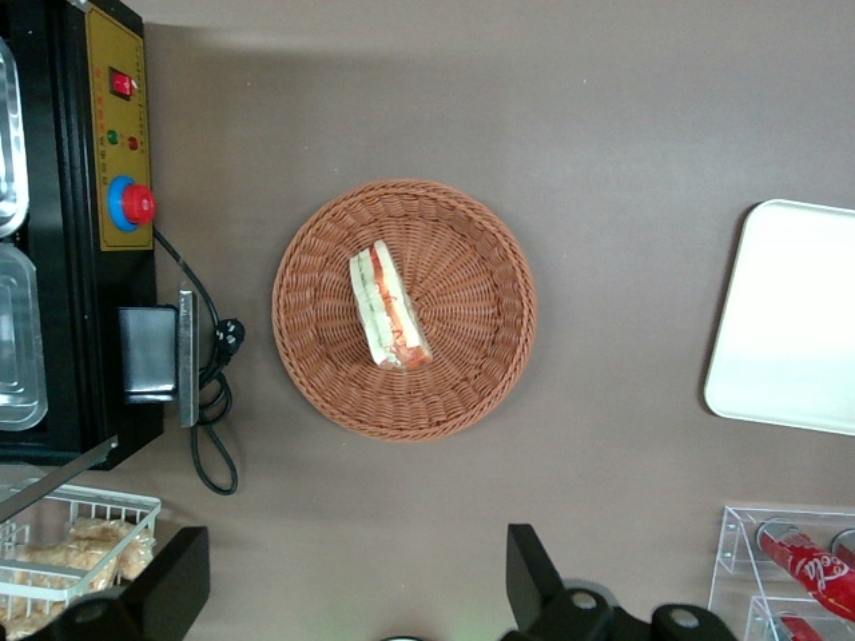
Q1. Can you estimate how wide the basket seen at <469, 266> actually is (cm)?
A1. Approx. 29 cm.

